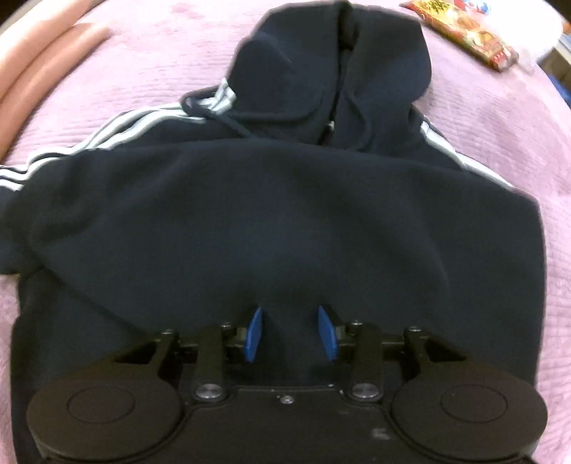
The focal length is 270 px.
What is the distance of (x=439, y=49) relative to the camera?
0.315 m

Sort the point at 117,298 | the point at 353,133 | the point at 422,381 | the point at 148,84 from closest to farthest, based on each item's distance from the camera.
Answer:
the point at 422,381 → the point at 117,298 → the point at 353,133 → the point at 148,84

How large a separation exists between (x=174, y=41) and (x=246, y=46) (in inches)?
7.80

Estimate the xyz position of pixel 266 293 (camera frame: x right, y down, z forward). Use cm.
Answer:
(-1.2, 2.3, 13.2)

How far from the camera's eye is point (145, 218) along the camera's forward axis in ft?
0.459

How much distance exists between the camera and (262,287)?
13.2 cm

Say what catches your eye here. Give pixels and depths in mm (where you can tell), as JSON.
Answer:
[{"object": "navy hoodie", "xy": [267, 214], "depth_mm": 142}, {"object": "purple bedspread", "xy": [499, 125], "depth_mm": 253}, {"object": "snack packet", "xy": [464, 36]}]

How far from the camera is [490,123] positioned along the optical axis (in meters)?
0.251

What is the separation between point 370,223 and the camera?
0.456 feet

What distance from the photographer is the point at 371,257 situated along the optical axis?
138 mm

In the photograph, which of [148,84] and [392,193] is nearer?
[392,193]

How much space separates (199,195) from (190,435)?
12.7 cm

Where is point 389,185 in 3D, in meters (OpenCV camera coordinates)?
(0.058, -0.036, 0.143)

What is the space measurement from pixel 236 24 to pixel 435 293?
1.479 ft

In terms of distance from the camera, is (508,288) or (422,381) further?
(508,288)

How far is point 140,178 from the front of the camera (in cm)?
14.7

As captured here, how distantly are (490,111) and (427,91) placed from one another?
117mm

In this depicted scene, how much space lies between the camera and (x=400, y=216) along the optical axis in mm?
138
